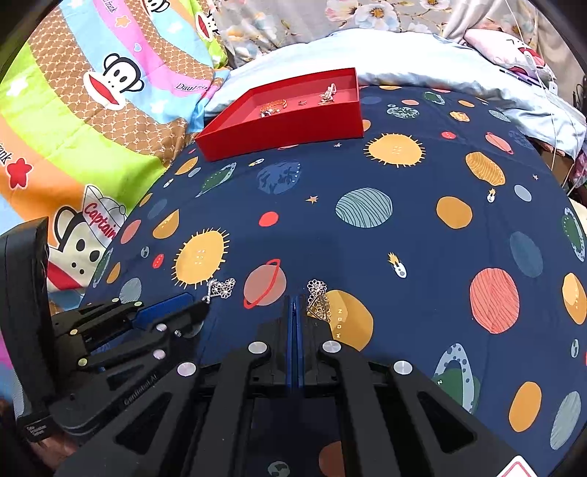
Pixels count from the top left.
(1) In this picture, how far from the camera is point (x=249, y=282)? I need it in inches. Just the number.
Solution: 7
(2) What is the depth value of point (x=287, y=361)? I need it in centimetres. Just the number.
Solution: 8
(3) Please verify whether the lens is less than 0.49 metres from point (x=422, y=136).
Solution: yes
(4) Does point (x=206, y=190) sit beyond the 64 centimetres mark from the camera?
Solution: no
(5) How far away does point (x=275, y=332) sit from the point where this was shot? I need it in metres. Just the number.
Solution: 0.09
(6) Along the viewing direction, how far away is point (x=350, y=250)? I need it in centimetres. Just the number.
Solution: 17
